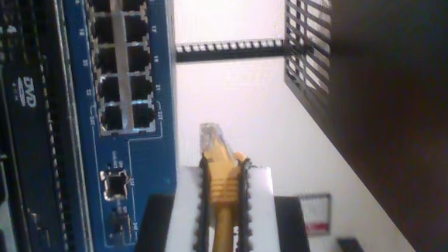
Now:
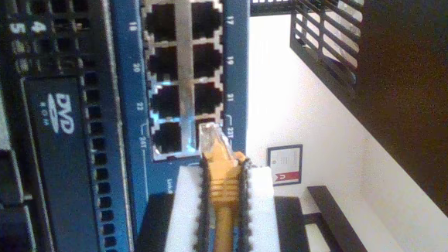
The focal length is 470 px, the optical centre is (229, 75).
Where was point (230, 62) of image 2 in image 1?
[156, 60]
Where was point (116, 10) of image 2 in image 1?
[69, 20]
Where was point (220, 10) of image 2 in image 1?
[146, 21]
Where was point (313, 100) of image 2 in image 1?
hidden
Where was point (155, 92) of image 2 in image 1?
[100, 81]
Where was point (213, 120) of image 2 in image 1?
[146, 104]
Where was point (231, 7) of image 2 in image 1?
[154, 19]
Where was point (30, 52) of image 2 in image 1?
[6, 47]
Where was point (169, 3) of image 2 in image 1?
[107, 16]
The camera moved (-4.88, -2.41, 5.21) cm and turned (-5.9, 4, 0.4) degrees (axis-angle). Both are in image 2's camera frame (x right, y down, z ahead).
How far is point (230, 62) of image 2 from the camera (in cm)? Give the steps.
Same point in image 1: (156, 60)
Lens distortion: small
Corrected for the turn = (156, 60) rotated by (5.9, -4, -0.4) degrees = (121, 11)
Disparity in x = 121 - 230 = -109 px
Pixels from centre = 121 - 229 = -108 px
Depth = (focal length * move right - pixels from centre * move ahead) / disparity = (470 * (-4.88) - (-108) * 5.21) / (-109) = (-2293.6 - (-562.68)) / (-109) = -1730.92 / (-109) = 15.9 cm
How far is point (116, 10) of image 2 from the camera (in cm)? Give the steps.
Same point in image 1: (69, 20)
Lens distortion: small
Corrected for the turn = (69, 20) rotated by (5.9, -4, -0.4) degrees = (28, -31)
Disparity in x = 28 - 116 = -88 px
Pixels from centre = 28 - 229 = -201 px
Depth = (focal length * move right - pixels from centre * move ahead) / disparity = (470 * (-4.88) - (-201) * 5.21) / (-88) = (-2293.6 - (-1047.21)) / (-88) = -1246.39 / (-88) = 14.2 cm
